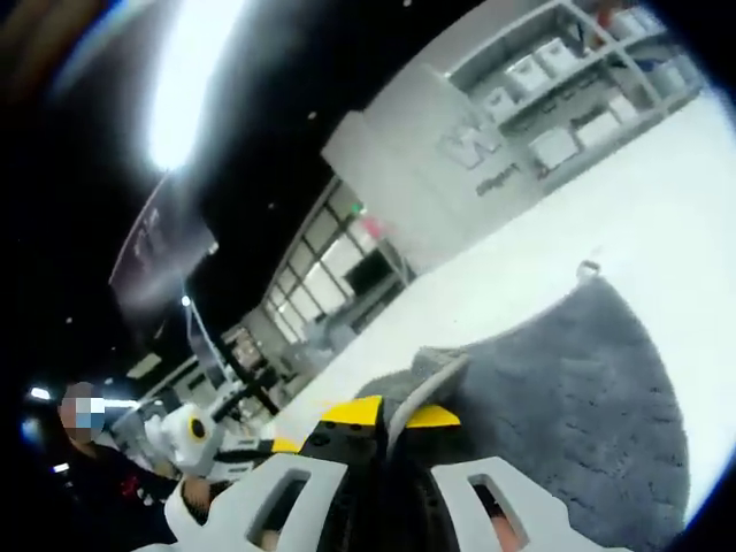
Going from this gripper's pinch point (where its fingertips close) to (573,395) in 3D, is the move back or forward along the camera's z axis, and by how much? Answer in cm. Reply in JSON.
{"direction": "back", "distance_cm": 2.7}

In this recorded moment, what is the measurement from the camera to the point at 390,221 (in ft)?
9.29

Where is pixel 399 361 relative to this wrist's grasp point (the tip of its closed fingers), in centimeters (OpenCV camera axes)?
(1.6, 7.2, 27.5)

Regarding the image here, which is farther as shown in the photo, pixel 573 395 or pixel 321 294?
pixel 321 294

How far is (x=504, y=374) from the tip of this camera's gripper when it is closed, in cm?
9.6

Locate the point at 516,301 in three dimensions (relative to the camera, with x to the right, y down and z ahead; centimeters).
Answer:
(17.7, 2.0, 29.1)

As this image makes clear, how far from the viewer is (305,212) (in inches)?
161.28

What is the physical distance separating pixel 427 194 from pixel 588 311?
2.60m

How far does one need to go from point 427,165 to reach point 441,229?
73.4 centimetres

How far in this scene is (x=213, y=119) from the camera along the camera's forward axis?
133.2 centimetres

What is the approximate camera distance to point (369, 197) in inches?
110.68

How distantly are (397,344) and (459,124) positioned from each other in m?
2.46

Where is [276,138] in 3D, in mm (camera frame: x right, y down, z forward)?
(-1173, -1624, 2144)

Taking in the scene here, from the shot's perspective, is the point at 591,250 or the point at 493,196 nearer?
the point at 591,250

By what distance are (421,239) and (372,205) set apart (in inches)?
28.84

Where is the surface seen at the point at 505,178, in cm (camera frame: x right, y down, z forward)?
(121.1, -107.2, 205.5)

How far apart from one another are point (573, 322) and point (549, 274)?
6.22 inches

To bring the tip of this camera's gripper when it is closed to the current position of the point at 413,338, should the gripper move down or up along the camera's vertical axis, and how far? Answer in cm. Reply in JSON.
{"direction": "down", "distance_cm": 4.5}

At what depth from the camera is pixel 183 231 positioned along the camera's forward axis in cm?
48.6

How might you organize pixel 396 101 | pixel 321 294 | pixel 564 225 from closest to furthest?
pixel 564 225, pixel 396 101, pixel 321 294

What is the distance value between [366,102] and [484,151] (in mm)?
1492

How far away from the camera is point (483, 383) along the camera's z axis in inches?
7.01

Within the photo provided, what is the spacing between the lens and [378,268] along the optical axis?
372.9cm

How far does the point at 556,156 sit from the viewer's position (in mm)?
1401

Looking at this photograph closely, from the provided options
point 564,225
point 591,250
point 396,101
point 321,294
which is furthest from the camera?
point 321,294

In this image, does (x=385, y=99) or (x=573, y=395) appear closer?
(x=573, y=395)

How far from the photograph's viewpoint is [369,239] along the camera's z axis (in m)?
3.92
